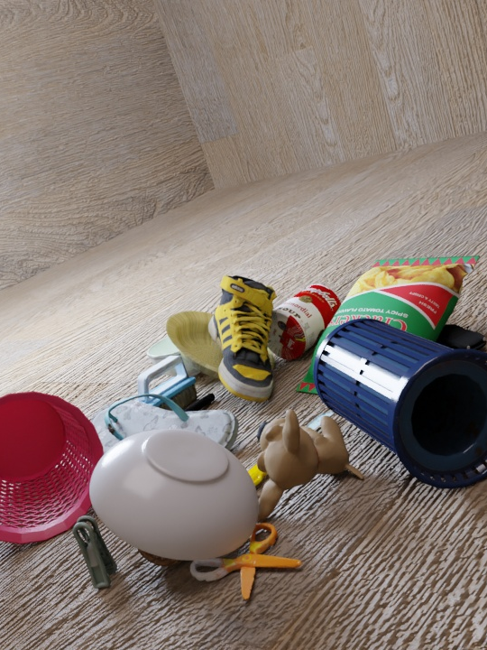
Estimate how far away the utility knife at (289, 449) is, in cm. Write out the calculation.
Edges: (289, 409), (289, 488)
Physical span across the line of sight ≈ 9.6 cm
Span in pixels = 488 − 409 = 79 px
Focal length ≈ 830 px
Distance = focal length × physical span ÷ span in pixels = 830 × 9.6 ÷ 79 = 100.9 cm
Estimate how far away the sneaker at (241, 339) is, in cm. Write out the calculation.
Edges: (242, 277), (241, 398)
Physical span across the line of sight ≈ 18.3 cm
Span in pixels = √((242 − 241)² + (398 − 277)²) = 121 px
Distance = focal length × physical span ÷ span in pixels = 830 × 18.3 ÷ 121 = 125.5 cm
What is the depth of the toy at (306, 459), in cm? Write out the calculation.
Edges: (258, 518), (362, 474)
Physical span across the line of sight ≈ 12.4 cm
Span in pixels = √((362 − 258)² + (518 − 474)²) = 113 px
Distance = focal length × physical span ÷ span in pixels = 830 × 12.4 ÷ 113 = 91.1 cm
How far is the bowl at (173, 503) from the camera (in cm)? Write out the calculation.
Edges: (89, 495), (257, 495)
Physical span across the line of sight ≈ 17.2 cm
Span in pixels = 257 − 89 = 168 px
Distance = focal length × physical span ÷ span in pixels = 830 × 17.2 ÷ 168 = 85.0 cm
